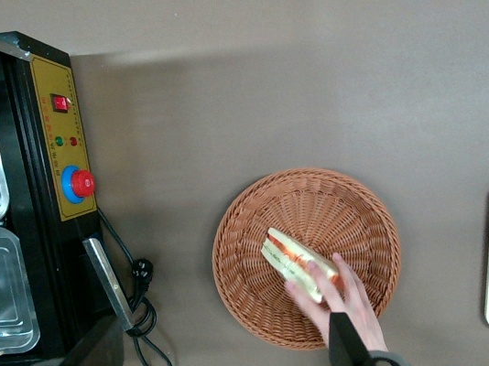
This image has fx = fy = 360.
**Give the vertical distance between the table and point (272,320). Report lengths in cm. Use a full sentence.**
Measured up from the table, point (272,320) is at 3.5 centimetres.

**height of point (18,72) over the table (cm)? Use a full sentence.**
Relative to the table, the height of point (18,72) is 13.2 centimetres.

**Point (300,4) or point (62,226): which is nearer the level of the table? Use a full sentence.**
Of point (300,4) and point (62,226), point (300,4) is lower.

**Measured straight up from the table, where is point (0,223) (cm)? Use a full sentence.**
Relative to the table, the height of point (0,223) is 12.1 centimetres.

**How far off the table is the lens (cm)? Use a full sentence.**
The camera is 59.3 centimetres above the table.

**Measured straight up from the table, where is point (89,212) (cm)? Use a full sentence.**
Relative to the table, the height of point (89,212) is 4.1 centimetres.

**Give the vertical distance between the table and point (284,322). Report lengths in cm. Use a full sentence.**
Measured up from the table, point (284,322) is at 3.2 centimetres.

